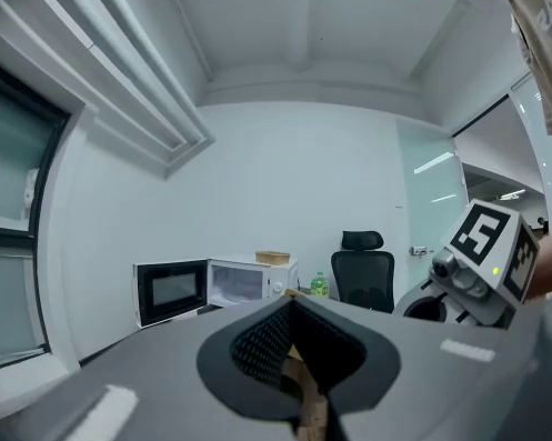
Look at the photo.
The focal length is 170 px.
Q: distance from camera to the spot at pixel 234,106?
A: ~165.1 cm
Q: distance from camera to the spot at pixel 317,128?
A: ~152.0 cm
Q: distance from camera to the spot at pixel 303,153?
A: ~150.0 cm
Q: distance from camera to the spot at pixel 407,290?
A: ~124.6 cm
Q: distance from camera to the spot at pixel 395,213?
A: ~134.6 cm
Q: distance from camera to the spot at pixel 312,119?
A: ~153.7 cm
